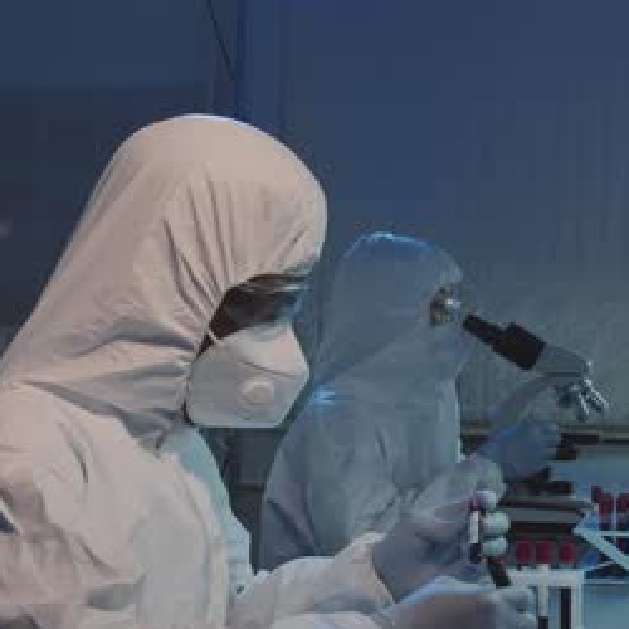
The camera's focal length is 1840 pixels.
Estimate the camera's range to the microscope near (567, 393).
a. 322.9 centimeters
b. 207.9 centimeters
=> a.
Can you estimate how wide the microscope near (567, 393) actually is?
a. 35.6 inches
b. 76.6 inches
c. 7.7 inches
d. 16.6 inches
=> c.
